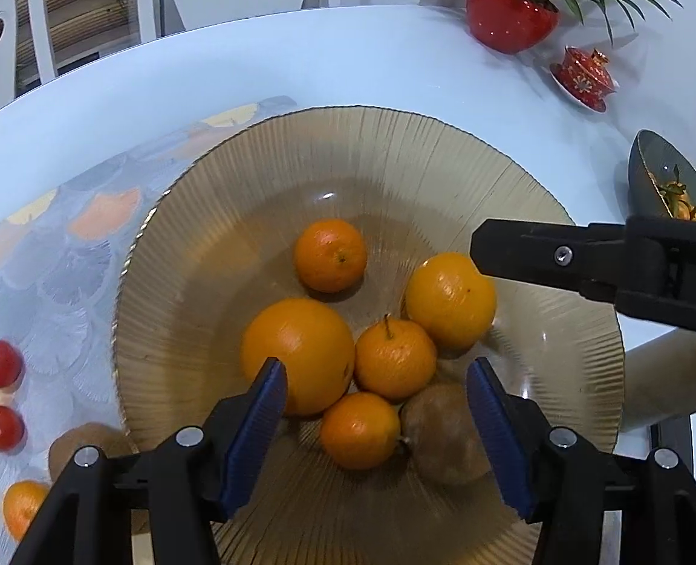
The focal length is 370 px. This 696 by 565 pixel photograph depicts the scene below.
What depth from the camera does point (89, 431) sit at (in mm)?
137

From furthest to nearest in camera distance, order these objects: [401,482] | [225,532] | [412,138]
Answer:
[412,138]
[401,482]
[225,532]

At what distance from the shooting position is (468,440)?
0.515 feet

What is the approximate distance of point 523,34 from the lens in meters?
0.43

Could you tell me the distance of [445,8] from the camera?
0.52m

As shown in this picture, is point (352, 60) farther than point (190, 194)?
Yes

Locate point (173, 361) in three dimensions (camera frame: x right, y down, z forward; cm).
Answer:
(-8.4, 3.8, 16.3)

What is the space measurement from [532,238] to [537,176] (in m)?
0.31

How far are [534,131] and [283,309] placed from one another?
1.292 ft

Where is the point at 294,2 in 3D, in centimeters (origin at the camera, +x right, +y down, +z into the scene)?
(-10.5, -49.2, 52.1)

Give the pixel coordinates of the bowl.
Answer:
(435,158)

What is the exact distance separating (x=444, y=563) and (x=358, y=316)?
153mm

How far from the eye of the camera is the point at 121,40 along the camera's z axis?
43.22 inches

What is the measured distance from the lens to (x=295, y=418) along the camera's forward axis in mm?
196

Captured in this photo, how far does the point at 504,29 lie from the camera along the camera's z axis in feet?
1.42

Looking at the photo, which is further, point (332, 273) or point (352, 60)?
point (352, 60)

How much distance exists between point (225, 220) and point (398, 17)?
46.2 centimetres

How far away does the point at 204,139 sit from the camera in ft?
0.89

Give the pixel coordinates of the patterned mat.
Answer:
(41, 261)
